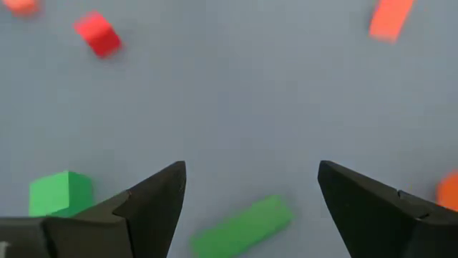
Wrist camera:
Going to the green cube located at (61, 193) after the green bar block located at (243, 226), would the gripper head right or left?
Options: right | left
left
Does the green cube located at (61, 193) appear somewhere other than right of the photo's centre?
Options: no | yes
yes
